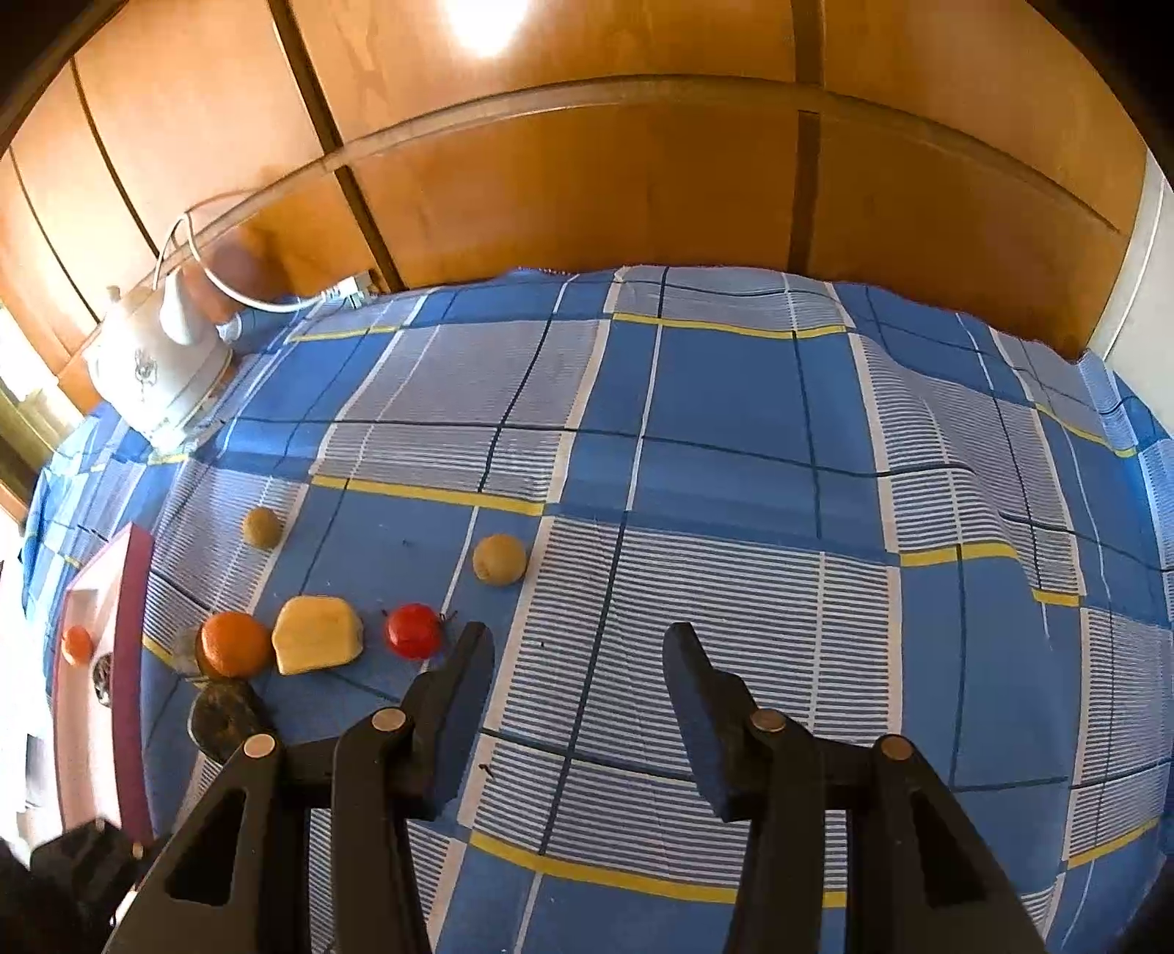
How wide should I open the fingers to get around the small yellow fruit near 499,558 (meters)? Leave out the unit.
0.025
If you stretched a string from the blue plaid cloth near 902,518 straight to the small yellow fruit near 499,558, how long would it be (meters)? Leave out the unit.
0.199
